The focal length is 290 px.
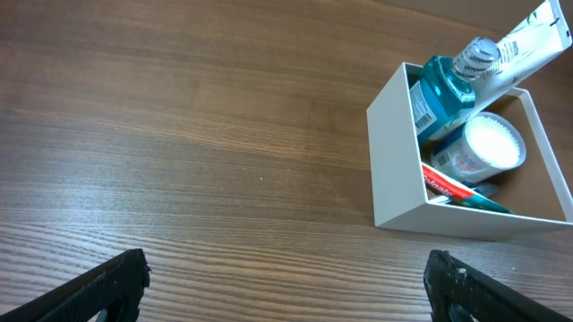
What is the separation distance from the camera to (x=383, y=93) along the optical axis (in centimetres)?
39.5

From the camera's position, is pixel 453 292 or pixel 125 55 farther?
pixel 125 55

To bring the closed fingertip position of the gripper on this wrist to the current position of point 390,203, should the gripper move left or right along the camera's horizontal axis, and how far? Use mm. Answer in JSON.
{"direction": "right", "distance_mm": 120}

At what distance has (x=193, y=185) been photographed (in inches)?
13.38

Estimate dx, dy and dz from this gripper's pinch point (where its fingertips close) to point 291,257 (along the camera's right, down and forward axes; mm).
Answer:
(6, 74, 232)

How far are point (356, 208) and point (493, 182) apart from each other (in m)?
0.209

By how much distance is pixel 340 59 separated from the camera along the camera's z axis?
0.483 m

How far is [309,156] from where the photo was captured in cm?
38.9

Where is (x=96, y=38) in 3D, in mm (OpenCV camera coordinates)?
(-267, -174, 402)

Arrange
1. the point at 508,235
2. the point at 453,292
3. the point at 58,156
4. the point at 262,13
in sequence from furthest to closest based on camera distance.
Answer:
the point at 262,13, the point at 508,235, the point at 58,156, the point at 453,292

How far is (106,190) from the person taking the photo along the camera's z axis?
31.8cm

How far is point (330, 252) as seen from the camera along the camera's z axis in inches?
13.33

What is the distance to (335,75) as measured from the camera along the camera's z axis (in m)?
0.464

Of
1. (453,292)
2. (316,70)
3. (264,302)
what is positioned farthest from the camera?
(316,70)

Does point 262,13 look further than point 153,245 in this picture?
Yes

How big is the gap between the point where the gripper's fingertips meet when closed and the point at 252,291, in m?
0.235

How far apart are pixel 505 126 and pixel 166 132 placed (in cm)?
43.5

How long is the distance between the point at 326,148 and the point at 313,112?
5.9cm

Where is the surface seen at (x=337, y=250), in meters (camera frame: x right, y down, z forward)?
(0.059, 0.104, 0.341)

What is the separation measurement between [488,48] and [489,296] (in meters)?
0.293

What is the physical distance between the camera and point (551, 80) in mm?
583

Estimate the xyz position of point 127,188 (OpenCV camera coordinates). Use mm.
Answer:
(-178, 29, 323)

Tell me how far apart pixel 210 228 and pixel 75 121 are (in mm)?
209

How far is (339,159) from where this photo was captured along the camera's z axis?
1.300 ft

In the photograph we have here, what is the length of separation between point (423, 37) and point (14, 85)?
2.125 feet

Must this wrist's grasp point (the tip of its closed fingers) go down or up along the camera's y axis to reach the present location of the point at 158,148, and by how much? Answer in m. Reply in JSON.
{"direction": "up", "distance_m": 0.050}

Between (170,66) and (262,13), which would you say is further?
(262,13)
